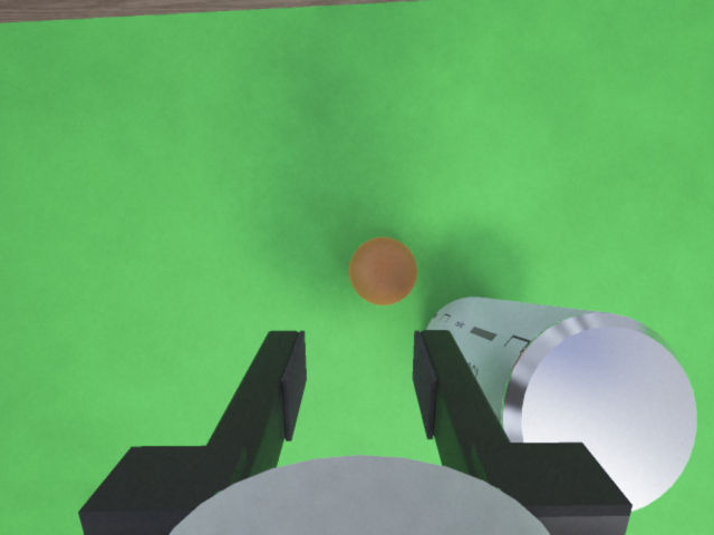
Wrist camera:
Prompt: Give the fingertip-relative position of the can, gripper frame. Give it in cm.
Response: 6.9 to the right / 0.2 down / 1.6 back

Prompt: Vertically, in the tool's frame, how far is it from the tool tip's line to the point at (568, 104)? Give it in cm.
Response: 10.4 up

Prompt: Give the two-axis move, ignoring depth, that centers the gripper on the ball. Give it in cm.
Response: 1.2 to the right / 1.0 up

Prompt: from the fingertips, is the point at (146, 201) under 8.6 cm away
Reply YES or NO.
Response: NO

Prompt: What is the remaining forward travel for the fingers to reach the ball? Give it in cm. Digits only.
Response: 7.1

Prompt: Lateral shift needed to align the end effector with the point at (568, 104)? Give it in cm.
Response: 14.2 to the right

